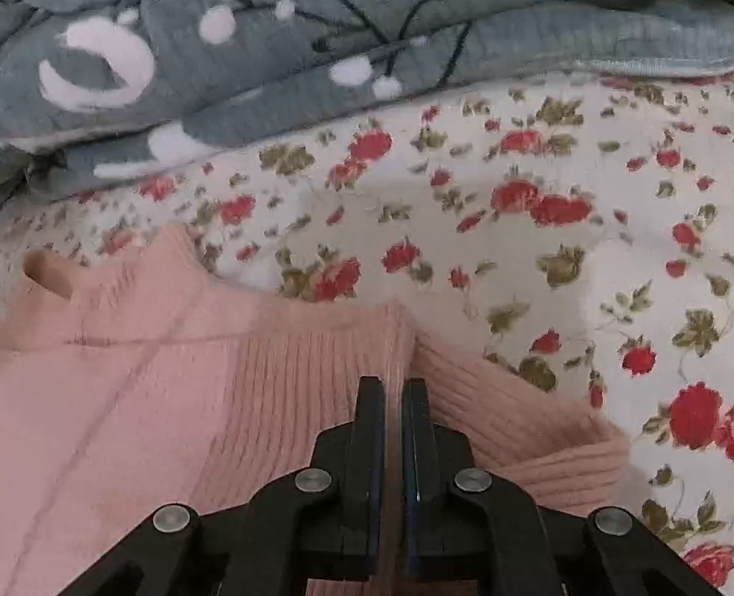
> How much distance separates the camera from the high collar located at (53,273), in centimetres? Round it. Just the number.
22
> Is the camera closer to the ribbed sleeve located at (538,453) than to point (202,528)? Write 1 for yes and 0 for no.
0
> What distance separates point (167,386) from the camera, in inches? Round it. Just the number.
6
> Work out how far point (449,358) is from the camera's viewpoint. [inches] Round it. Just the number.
5
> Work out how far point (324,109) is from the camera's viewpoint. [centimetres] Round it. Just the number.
23
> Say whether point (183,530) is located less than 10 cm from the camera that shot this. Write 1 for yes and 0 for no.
1
